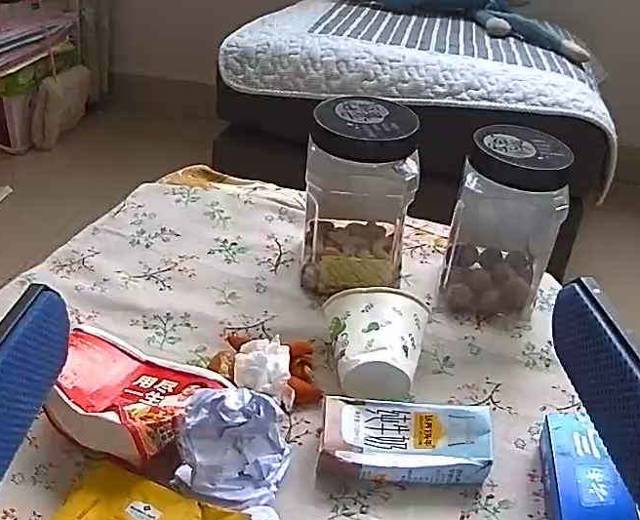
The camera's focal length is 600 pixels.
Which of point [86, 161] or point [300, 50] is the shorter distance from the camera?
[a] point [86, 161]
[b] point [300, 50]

b

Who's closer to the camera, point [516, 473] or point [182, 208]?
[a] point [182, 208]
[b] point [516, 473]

b

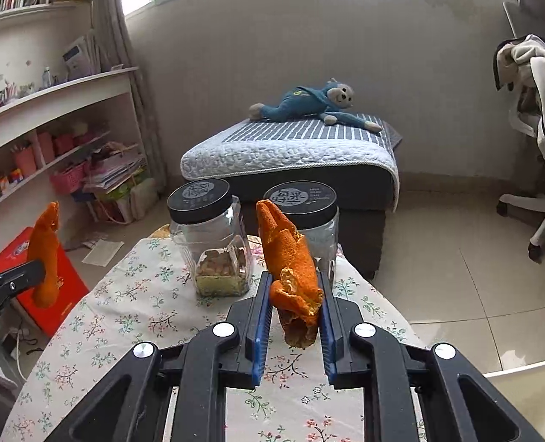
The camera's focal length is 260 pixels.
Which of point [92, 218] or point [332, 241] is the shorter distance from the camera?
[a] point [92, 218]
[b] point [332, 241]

b

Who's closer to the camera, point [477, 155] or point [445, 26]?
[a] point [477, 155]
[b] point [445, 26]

b

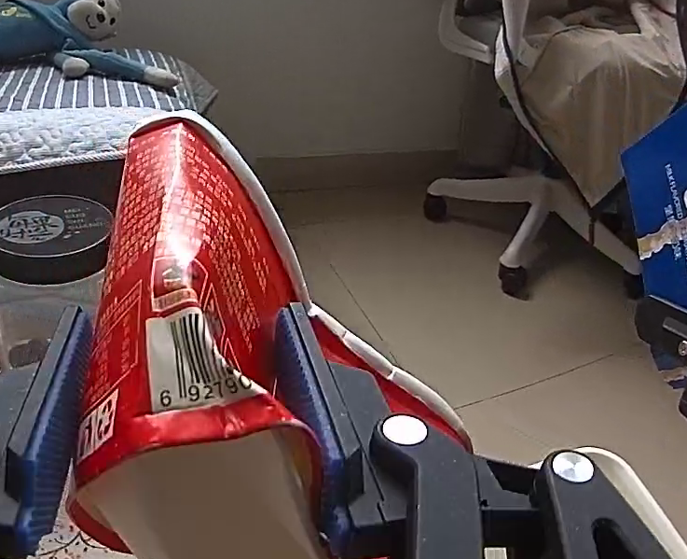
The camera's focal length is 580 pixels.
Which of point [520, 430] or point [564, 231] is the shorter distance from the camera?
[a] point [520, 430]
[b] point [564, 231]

a

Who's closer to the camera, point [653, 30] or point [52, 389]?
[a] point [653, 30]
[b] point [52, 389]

b

